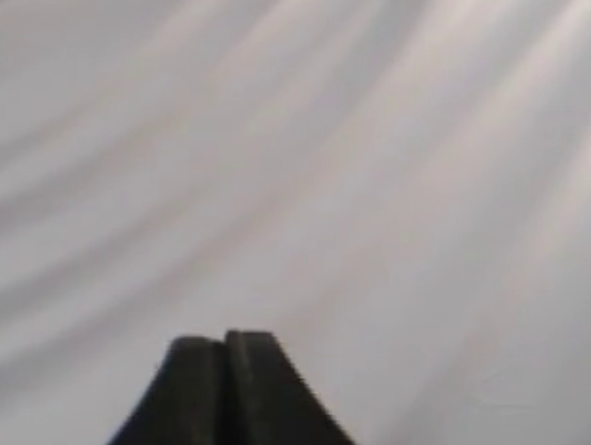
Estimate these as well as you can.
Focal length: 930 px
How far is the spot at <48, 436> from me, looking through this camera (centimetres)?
The spot at <48, 436> sits about 120.3 centimetres away.

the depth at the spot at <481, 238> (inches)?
It's 45.0 inches away.

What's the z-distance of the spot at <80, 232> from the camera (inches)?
The camera is 46.9 inches from the spot at <80, 232>.

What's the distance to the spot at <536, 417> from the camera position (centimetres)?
114.8 centimetres from the camera.

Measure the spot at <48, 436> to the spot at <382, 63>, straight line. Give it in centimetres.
I get 63.9 centimetres.

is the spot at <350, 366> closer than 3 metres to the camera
Yes.

